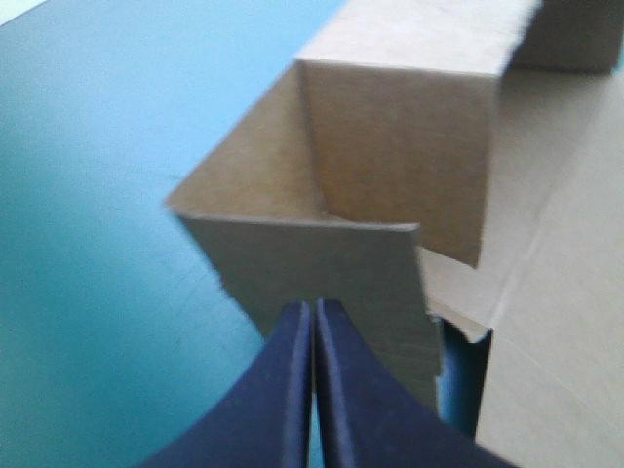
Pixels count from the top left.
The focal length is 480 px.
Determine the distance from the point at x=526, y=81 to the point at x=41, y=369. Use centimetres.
about 49.7 cm

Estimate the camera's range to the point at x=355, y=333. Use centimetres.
about 9.8 cm

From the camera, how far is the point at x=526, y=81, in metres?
about 0.484 m

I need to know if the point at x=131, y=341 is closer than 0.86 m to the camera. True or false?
true

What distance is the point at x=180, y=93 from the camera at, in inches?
about 18.4 in

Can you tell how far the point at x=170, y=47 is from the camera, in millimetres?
about 491 mm

